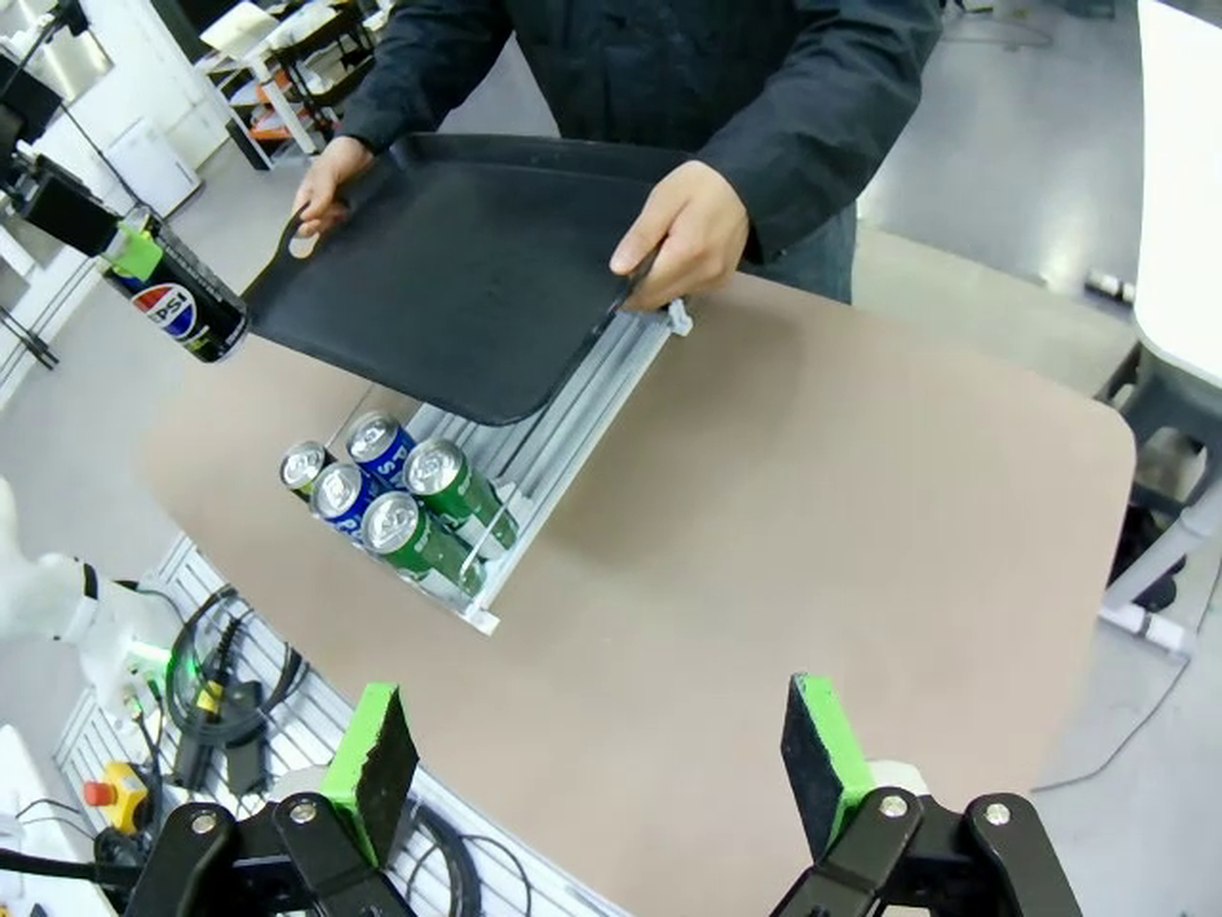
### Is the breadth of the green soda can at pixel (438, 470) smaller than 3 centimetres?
nope

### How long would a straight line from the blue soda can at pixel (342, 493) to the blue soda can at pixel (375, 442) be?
Looks like 5.1 centimetres.

